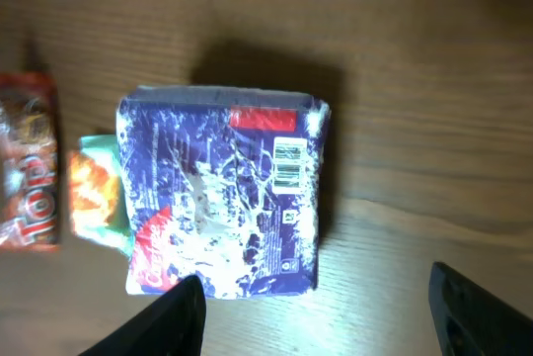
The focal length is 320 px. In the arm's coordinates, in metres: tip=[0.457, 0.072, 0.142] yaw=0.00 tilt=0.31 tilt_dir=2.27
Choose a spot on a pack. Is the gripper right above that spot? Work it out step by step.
Pack: at (223, 192)
Where the gripper would land: (349, 186)
Gap right in the image ≈ -0.068 m
Gap up in the image ≈ 0.007 m
Image right, in the arm's axes = (cos(yaw), sin(yaw)) = (cos(0.00), sin(0.00)) = (1.000, 0.000)
Image up, in the arm's axes = (-sin(yaw), cos(yaw)) = (0.000, 1.000)
Move = gap right · image right + gap up · image up = -0.068 · (1.000, 0.000) + 0.007 · (0.000, 1.000) = (-0.068, 0.007) m
New position = tip + move = (0.457, 0.072) + (-0.068, 0.007) = (0.389, 0.079) m
Distance to move = √((-0.068)² + 0.007²) = 0.068 m
Lined up (within 0.02 m)? 0.068 ≥ 0.02, so no
